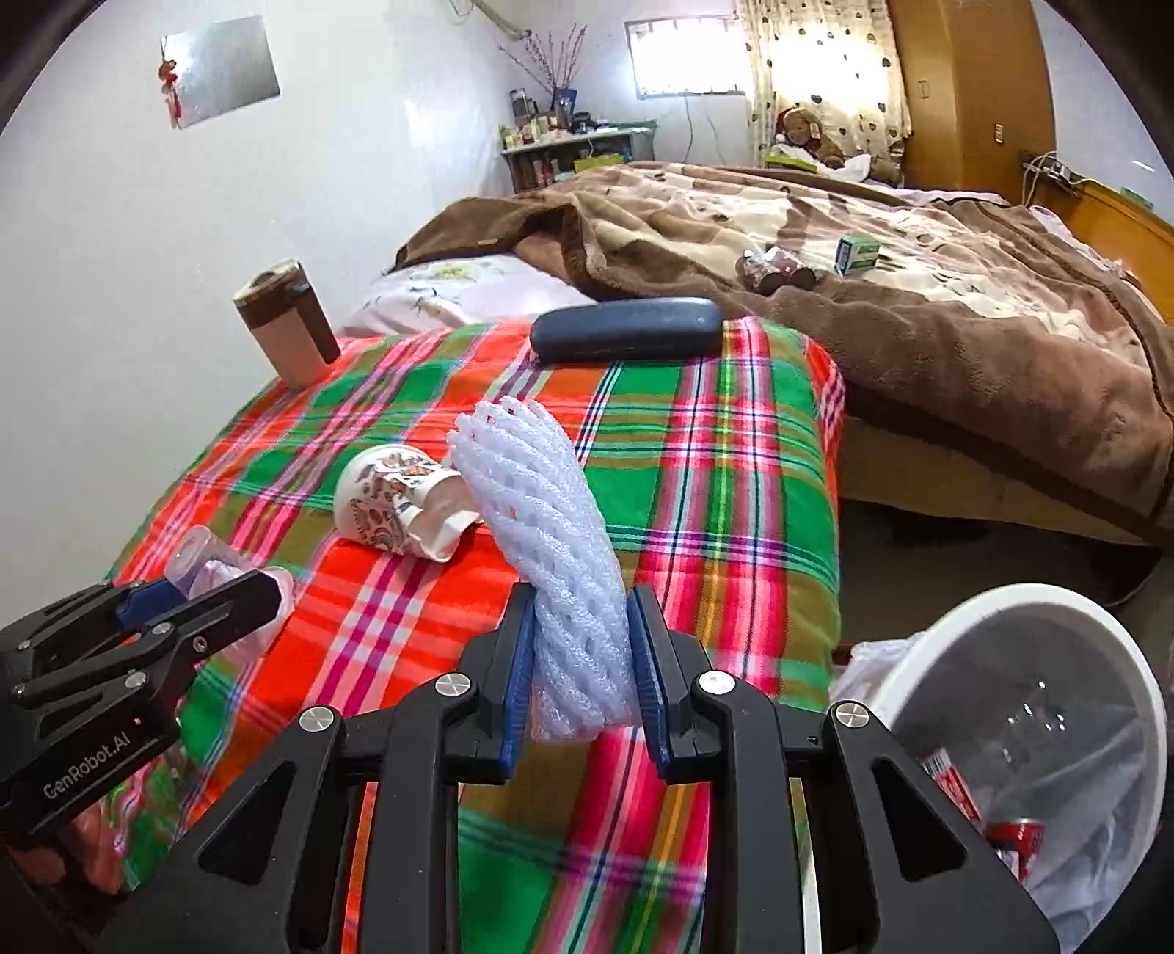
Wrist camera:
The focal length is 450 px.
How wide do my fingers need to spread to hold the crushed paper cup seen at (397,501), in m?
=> about 0.054 m
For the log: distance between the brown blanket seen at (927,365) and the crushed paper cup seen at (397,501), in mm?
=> about 526 mm
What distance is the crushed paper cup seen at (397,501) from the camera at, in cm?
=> about 20.7 cm
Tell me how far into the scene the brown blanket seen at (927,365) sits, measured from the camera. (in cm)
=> about 37.7 cm
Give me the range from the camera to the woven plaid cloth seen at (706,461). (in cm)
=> about 23.0 cm
